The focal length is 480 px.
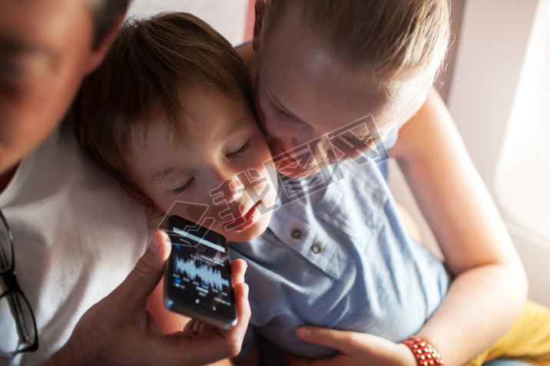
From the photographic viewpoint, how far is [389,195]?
805 millimetres

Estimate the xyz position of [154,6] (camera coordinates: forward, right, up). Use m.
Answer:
(0.85, -0.21, 0.31)

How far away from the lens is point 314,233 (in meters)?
0.71

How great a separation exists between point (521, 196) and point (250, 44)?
2.44 feet

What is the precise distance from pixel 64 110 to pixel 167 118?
227 mm

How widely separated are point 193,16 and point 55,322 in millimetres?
421

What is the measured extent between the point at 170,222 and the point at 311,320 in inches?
11.7

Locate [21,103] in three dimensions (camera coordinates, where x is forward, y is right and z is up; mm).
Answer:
(275, -146, 46)

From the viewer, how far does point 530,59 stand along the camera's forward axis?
1030mm

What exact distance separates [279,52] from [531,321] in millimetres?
736

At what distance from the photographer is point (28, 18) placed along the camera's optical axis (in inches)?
9.9

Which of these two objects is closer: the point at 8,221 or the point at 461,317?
the point at 8,221

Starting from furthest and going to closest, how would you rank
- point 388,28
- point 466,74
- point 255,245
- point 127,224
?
1. point 466,74
2. point 255,245
3. point 127,224
4. point 388,28

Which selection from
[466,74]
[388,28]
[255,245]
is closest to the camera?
[388,28]

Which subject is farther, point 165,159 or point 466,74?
point 466,74

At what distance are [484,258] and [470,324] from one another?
14 centimetres

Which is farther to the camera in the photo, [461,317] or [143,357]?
[461,317]

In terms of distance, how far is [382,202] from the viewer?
2.62 feet

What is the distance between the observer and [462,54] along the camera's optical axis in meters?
1.13

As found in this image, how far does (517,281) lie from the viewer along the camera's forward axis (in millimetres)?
855

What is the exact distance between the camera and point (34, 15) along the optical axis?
0.25m

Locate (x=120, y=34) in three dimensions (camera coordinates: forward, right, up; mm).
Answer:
(588, -190, 182)

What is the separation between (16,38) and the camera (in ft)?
0.83
